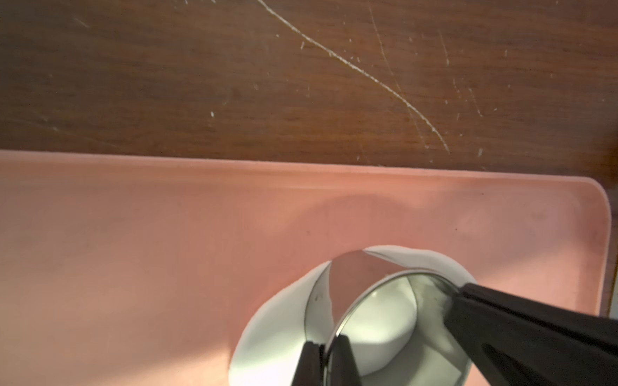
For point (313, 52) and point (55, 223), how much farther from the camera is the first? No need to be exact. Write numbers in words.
Three centimetres.

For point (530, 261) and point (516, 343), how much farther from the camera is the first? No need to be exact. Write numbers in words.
Eight centimetres.

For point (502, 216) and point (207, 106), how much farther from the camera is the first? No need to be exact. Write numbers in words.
Five centimetres.

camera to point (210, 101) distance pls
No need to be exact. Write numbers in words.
Ten centimetres.

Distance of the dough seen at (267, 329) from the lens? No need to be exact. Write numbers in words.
Eleven centimetres.

